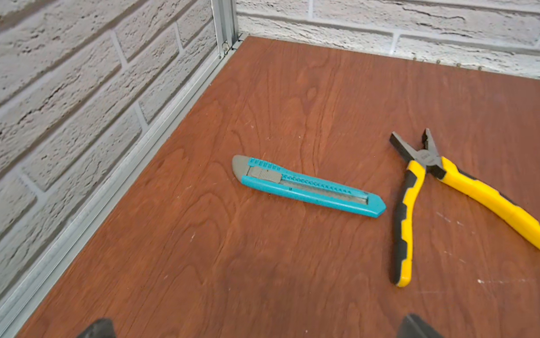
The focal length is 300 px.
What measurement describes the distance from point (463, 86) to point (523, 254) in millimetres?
234

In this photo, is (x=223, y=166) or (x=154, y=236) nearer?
(x=154, y=236)

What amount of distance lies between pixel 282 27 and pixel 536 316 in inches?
19.37

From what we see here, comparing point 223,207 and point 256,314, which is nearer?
point 256,314

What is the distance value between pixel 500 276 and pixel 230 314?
0.740 ft

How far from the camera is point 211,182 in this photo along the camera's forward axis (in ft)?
1.055

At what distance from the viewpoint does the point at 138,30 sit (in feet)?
1.168

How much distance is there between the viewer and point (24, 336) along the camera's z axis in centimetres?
23.4

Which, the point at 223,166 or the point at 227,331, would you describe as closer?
the point at 227,331

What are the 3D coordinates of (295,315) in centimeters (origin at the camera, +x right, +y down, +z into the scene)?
(2.0, 10.8, 24.0)

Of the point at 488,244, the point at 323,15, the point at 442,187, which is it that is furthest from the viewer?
the point at 323,15

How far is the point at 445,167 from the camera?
11.98 inches

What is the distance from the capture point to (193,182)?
32.2 cm

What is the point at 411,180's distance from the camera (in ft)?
0.979

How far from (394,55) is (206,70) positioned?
12.44 inches

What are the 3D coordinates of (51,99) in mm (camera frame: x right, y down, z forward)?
(-210, -62, 274)

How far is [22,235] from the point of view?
0.284 metres

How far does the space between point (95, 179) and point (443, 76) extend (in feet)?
1.590

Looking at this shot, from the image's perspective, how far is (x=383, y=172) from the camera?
1.063 feet

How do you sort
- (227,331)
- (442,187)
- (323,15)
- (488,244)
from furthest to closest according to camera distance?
(323,15) > (442,187) > (488,244) > (227,331)

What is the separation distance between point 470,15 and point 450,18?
0.076 feet

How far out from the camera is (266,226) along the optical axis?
28.7 centimetres

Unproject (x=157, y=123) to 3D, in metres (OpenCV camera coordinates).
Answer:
(-0.164, -0.062, 0.422)
